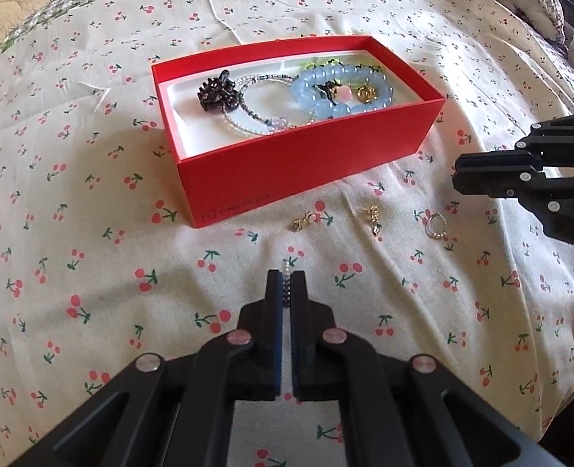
Quick one: depth of the cherry-print bed at (59, 240)? Reply in plain English. The cherry-print bed at (59, 240) lies at roughly 5.6 inches from the camera.
Measure how far the cherry-print bed at (59, 240) and the surface at (419, 298) are from each other. Reply in plain English. A string stretched from the cherry-print bed at (59, 240) to the surface at (419, 298) would measure 8.7 inches.
how far is the surface at (380, 21) from the surface at (275, 94) in real life
Reply in plain English. Measured point to point, the surface at (275, 94) and the surface at (380, 21) are 10.8 inches apart.
